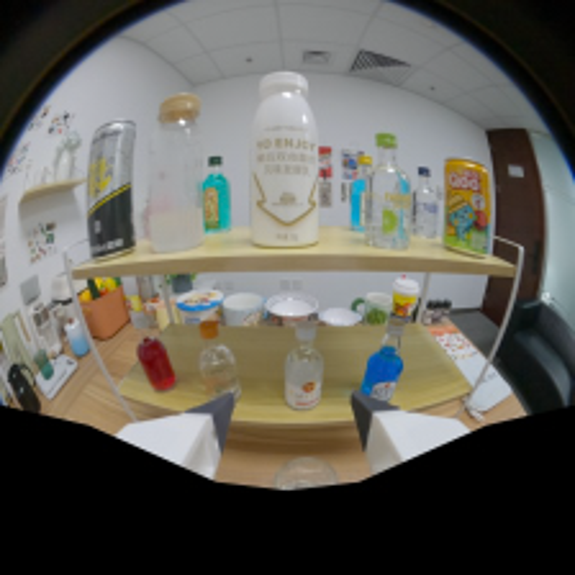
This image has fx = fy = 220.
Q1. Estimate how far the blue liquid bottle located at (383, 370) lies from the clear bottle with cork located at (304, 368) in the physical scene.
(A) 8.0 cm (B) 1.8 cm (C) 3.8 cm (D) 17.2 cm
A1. A

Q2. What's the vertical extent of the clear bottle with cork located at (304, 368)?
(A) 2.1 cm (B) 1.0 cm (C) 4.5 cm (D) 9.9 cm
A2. D

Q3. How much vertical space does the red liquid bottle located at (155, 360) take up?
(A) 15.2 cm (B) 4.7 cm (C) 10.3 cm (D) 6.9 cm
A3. D

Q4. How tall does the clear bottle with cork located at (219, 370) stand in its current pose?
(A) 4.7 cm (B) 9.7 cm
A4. B

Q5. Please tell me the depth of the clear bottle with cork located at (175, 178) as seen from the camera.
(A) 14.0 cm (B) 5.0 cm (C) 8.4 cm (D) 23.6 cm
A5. A

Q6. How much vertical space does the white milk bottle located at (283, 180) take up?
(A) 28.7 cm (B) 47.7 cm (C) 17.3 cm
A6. A

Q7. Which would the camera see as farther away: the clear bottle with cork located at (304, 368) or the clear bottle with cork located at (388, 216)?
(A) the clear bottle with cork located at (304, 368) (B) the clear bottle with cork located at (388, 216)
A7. A

